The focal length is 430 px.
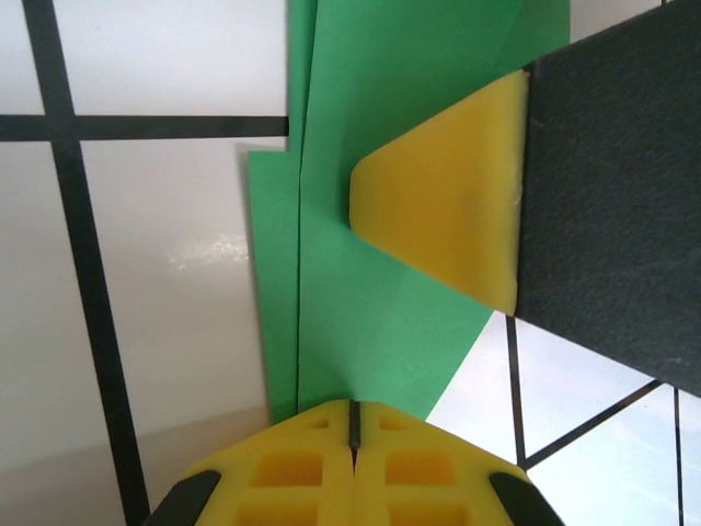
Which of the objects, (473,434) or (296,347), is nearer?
(296,347)

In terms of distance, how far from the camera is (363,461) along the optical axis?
0.217ft

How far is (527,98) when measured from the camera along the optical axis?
0.196 ft

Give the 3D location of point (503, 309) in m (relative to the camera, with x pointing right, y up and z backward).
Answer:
(0.022, -0.006, -0.063)

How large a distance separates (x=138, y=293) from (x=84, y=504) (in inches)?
1.41

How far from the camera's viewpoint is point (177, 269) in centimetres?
7.7

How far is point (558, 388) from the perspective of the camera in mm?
137

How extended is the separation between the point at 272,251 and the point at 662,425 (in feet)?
0.596

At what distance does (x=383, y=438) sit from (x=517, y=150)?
5.1 centimetres

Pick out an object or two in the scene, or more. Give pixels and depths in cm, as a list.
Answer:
- creased paper [374,329]: 9.8 cm

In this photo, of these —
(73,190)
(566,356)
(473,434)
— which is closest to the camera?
(73,190)

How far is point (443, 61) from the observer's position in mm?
106

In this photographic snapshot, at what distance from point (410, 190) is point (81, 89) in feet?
0.182

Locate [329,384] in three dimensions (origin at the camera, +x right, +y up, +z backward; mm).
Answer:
(-4, -25, -93)

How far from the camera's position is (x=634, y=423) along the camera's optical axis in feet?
0.535

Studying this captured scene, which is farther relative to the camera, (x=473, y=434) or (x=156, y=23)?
(x=473, y=434)

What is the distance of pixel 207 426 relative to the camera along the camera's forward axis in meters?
0.081

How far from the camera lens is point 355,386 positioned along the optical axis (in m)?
0.096
